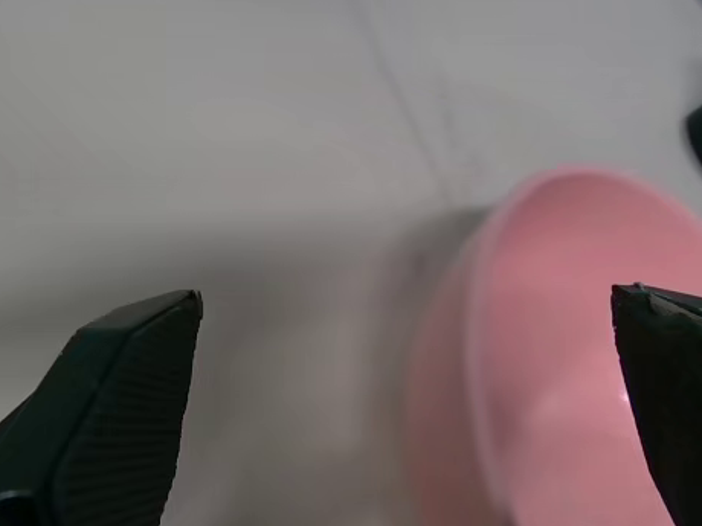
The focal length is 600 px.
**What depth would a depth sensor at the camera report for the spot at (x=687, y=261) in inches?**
7.5 inches

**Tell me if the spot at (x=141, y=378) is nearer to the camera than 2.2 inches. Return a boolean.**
false

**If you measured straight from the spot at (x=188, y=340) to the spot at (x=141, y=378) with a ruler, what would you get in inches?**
0.8 inches

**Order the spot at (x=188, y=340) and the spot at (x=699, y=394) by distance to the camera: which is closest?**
the spot at (x=699, y=394)

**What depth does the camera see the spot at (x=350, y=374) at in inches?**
6.4 inches

